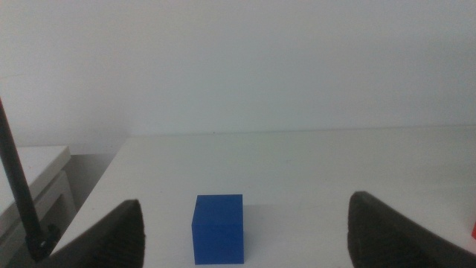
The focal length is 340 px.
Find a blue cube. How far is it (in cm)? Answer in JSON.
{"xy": [219, 228], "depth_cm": 32.0}
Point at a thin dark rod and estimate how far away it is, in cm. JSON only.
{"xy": [18, 186], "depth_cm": 40.8}
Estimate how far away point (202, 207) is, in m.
0.344
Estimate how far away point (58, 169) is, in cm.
59.8
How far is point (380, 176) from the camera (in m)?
0.493
